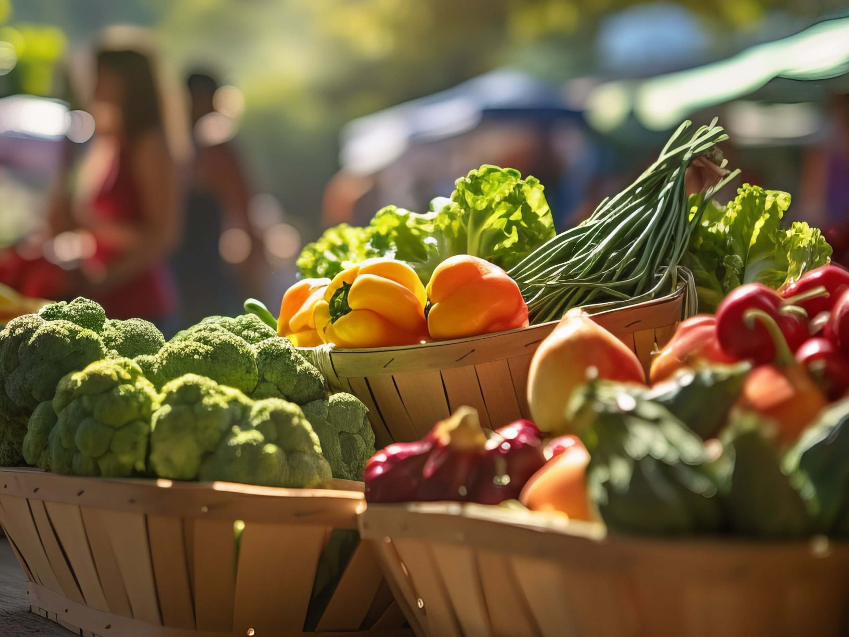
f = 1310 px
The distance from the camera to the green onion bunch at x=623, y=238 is 43.8 inches.
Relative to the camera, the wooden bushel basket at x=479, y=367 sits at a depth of 38.6 inches.
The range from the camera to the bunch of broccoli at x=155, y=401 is 34.4 inches.
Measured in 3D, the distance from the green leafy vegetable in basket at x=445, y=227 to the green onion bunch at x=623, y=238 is 6.9 inches.
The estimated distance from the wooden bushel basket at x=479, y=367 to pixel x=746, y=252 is 11.5 inches.
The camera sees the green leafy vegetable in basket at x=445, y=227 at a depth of 47.0 inches.
